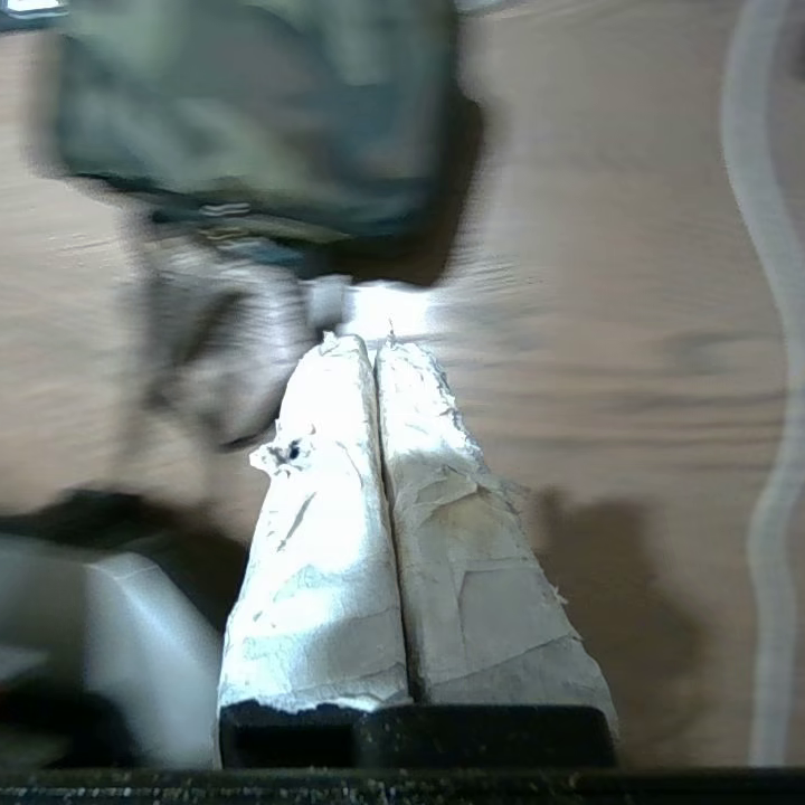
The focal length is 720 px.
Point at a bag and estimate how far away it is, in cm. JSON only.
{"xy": [253, 110], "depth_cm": 54.4}
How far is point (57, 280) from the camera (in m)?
0.76
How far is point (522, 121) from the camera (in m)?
0.67
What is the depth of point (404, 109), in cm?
52.5
